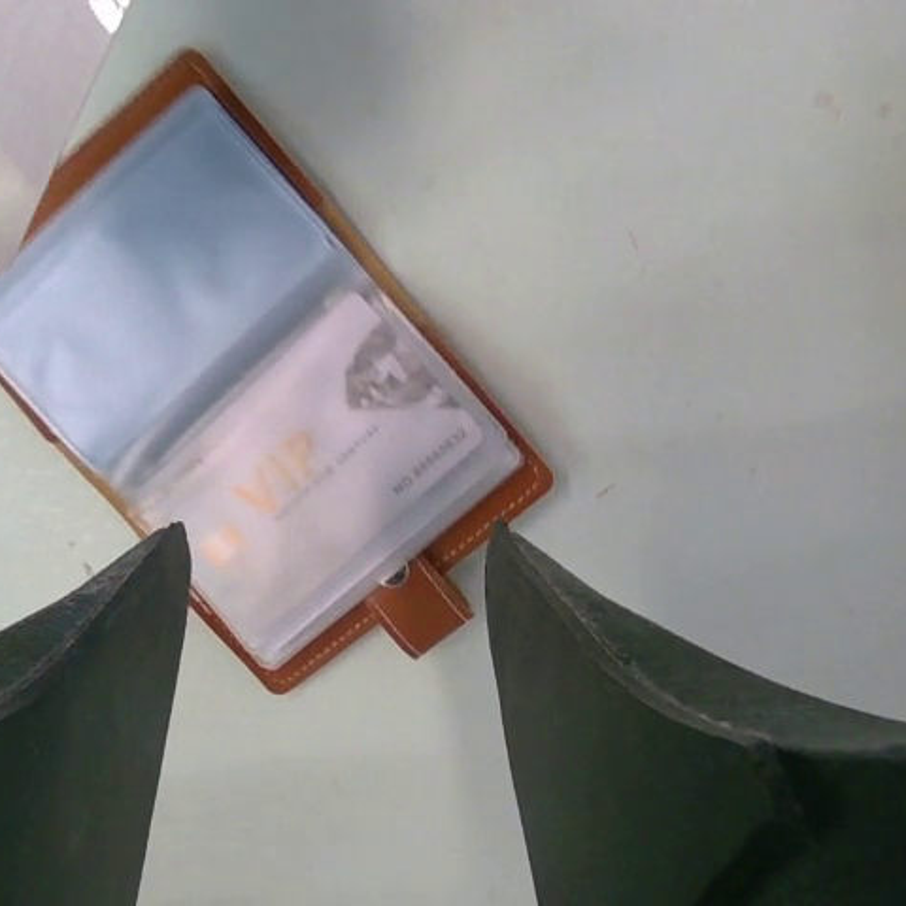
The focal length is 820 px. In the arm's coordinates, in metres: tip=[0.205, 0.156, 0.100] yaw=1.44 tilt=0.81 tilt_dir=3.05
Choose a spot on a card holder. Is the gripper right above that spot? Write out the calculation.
Card holder: pixel (193, 297)
Where the gripper would land: (348, 493)
Error right in the image ≈ -0.042 m
Error up in the image ≈ 0.054 m
Image right, in the arm's axes = (cos(yaw), sin(yaw)) = (cos(1.44), sin(1.44)) = (0.130, 0.991)
Image up, in the arm's axes = (-sin(yaw), cos(yaw)) = (-0.991, 0.130)
Move = error right * image right + error up * image up = -0.042 * (0.130, 0.991) + 0.054 * (-0.991, 0.130) = (-0.059, -0.035) m
Goal = tip + move = (0.205, 0.156) + (-0.059, -0.035) = (0.146, 0.121) m
Distance to move = sqrt((-0.059)^2 + (-0.035)^2) = 0.069 m
Lined up (within 0.02 m)? 0.069 >= 0.02, so no
